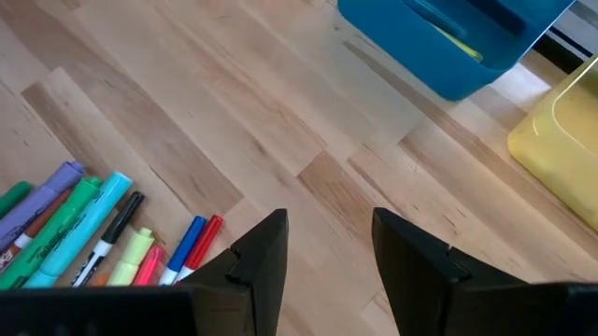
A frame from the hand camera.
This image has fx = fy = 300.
If paper is unrolled rightward across the image from beyond both, which of the red marker at pixel <198, 253> or the blue marker at pixel <98, 208> vanishes under it first?
(a) the blue marker
(b) the red marker
a
Say the purple marker at pixel <23, 214> is blown leftward. Does it drift toward the edge or the middle of the image?
(a) the edge
(b) the middle
a
After a left-right flip of the picture, where would the blue marker at pixel <98, 208> sit relative to the red marker at pixel <198, 253>: right or left?
(a) right
(b) left
a
Which half of the photo could you skip when looking for the purple marker at pixel <23, 214>, left or right?
(a) left
(b) right
b
